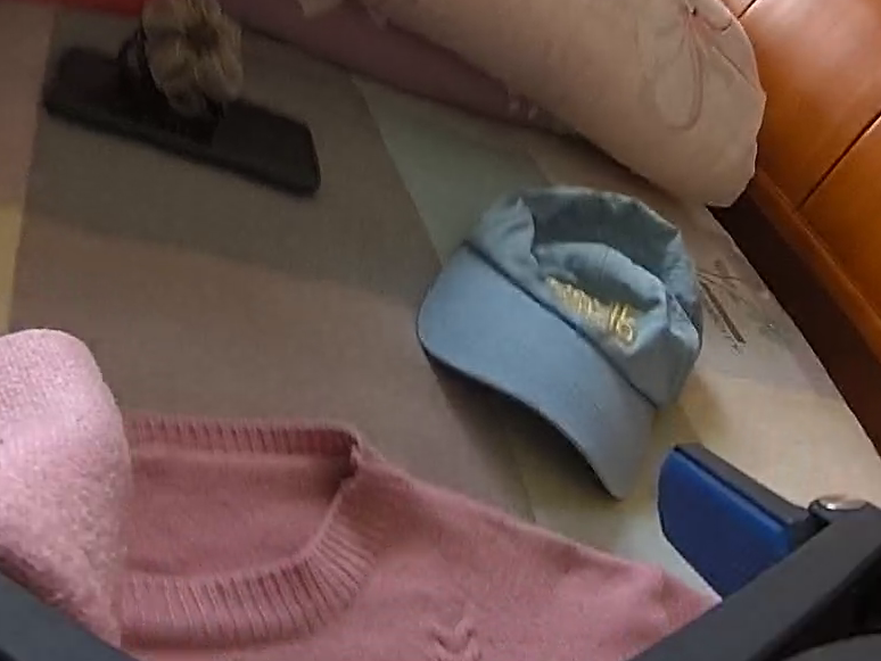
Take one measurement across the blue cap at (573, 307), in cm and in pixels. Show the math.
Physical size ≈ 15.6 cm
Edges: (473, 231), (680, 388)
Size in the image = √((680 - 473)² + (388 - 231)²) = 260 px
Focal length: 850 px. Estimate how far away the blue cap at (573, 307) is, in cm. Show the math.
Depth = focal length · physical size / size in the image = 850 · 15.6 / 260 = 51.0 cm
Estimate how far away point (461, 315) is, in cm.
44.3
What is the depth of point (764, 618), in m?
0.070
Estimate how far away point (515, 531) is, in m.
0.347
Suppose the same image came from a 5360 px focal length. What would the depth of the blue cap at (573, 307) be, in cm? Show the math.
Depth = focal length · physical size / size in the image = 5360 · 15.6 / 260 = 321.6 cm
